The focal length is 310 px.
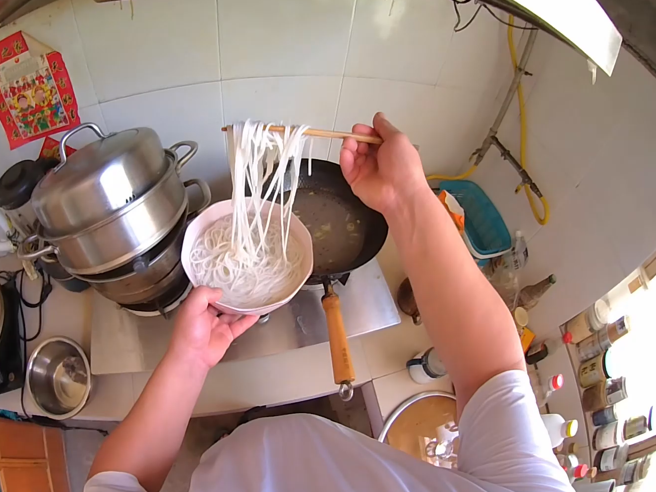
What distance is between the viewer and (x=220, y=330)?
1.360 ft

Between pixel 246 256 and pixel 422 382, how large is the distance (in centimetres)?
60.7

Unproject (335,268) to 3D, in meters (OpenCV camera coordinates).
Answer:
(0.016, 0.049, 0.658)

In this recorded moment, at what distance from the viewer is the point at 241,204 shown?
1.302 feet

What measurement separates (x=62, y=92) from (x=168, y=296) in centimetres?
55.7

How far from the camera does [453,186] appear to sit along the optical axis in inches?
41.59

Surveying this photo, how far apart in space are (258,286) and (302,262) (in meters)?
0.081

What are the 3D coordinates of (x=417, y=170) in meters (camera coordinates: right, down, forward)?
(0.104, -0.084, 0.328)

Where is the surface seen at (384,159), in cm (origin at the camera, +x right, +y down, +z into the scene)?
(6.7, -9.9, 34.1)

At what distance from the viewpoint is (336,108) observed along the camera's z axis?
0.750m

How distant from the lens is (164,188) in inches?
16.40

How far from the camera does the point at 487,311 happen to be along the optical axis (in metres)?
0.303

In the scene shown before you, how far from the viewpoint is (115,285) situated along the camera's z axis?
1.551ft

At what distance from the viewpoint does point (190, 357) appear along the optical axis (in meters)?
0.338

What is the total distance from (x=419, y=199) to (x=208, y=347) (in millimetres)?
319

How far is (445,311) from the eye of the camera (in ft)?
1.046

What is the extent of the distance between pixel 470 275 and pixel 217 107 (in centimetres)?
64.2
